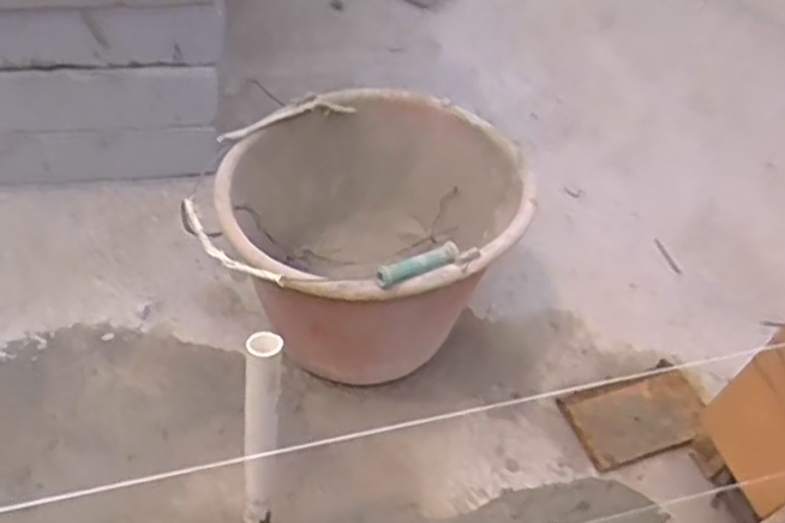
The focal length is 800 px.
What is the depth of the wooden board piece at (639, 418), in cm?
82.4
